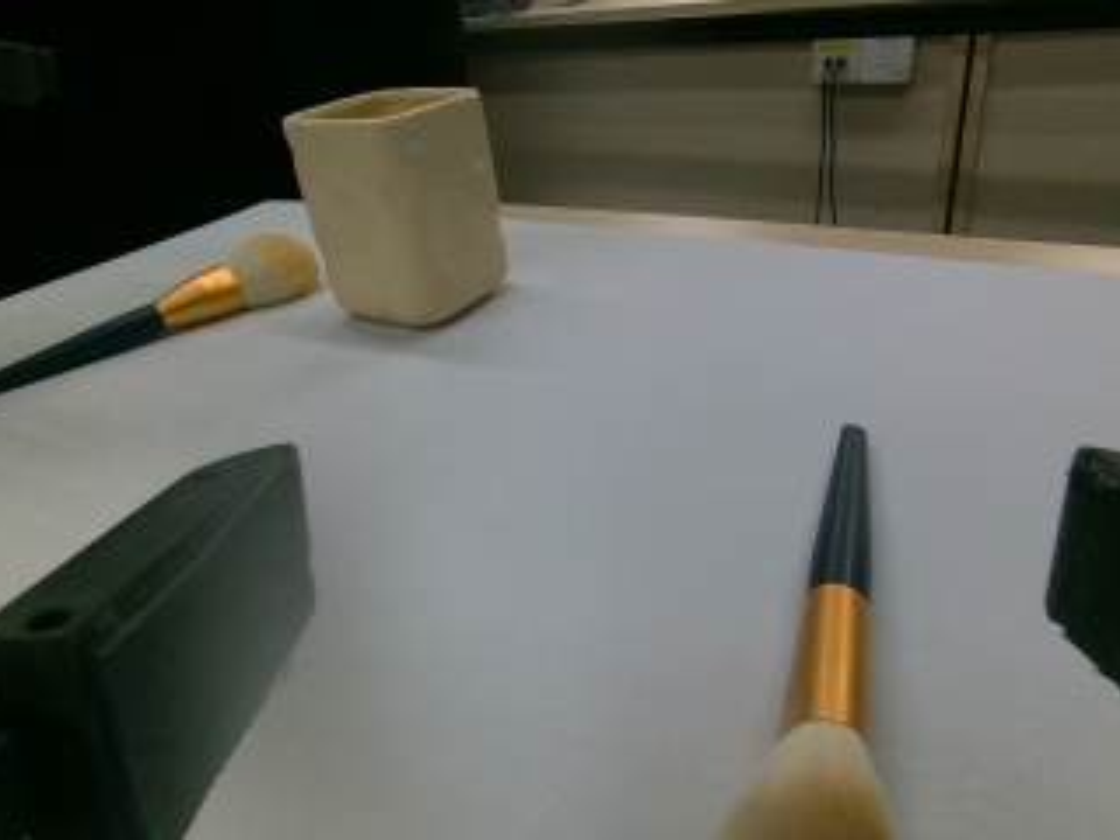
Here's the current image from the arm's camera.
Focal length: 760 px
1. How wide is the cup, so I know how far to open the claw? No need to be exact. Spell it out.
ten centimetres
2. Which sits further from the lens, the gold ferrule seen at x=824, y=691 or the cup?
the cup
